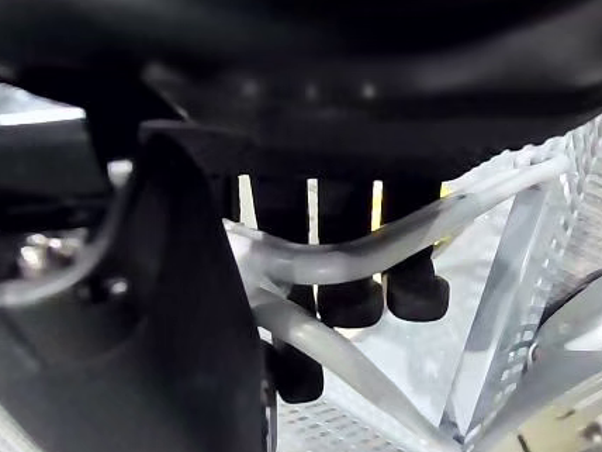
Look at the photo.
Q: How far is the spot at pixel (282, 309) from me, looking through this camera?
A: 10.2 cm
Q: Does the spot at pixel (277, 245) appear deeper in the image than the spot at pixel (234, 280)? True or false?
A: true
Q: quick q: the spot at pixel (342, 365) farther from cam than the spot at pixel (134, 273)? True or false?
A: true
Q: Compute the depth of the spot at pixel (421, 147) in camera coordinates.
A: 6.1 cm
Q: what depth is the spot at pixel (324, 76) at
A: 5.3 cm
Q: what is distance between the spot at pixel (421, 147) and the spot at pixel (134, 273)
A: 4.1 cm
